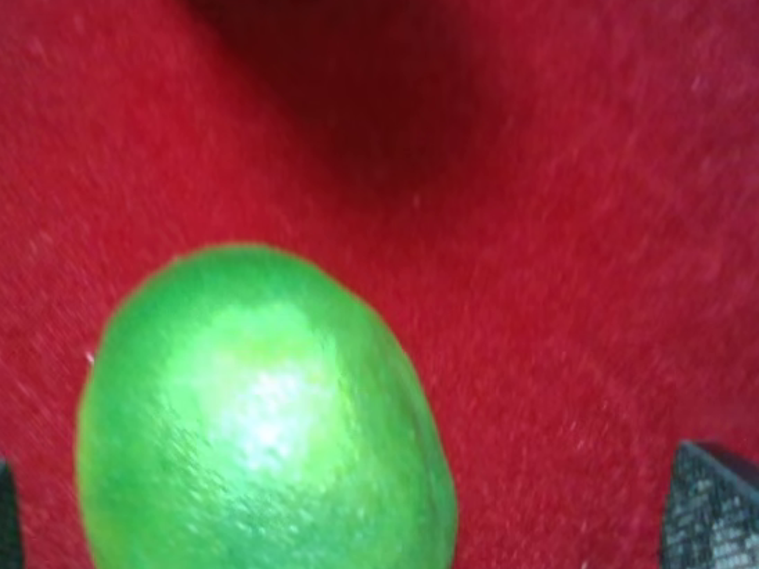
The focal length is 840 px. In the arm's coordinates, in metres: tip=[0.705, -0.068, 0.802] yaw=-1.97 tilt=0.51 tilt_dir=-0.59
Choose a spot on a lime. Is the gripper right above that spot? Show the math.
Lime: at (268, 447)
Spot straight below the gripper: (331, 502)
Offset right in the image ≈ -0.010 m
Offset up in the image ≈ 0.008 m
Image right, in the arm's axes = (cos(yaw), sin(yaw)) = (cos(-1.97), sin(-1.97)) = (-0.389, -0.921)
Image up, in the arm's axes = (-sin(yaw), cos(yaw)) = (0.921, -0.389)
Move = offset right × image right + offset up × image up = -0.010 × (-0.389, -0.921) + 0.008 × (0.921, -0.389) = (0.011, 0.006) m
New position = tip + move = (0.705, -0.068) + (0.011, 0.006) = (0.716, -0.062) m
Distance to move = √(0.011² + 0.006²) = 0.013 m
Lined up (within 0.02 m)? 0.013 < 0.02, so yes
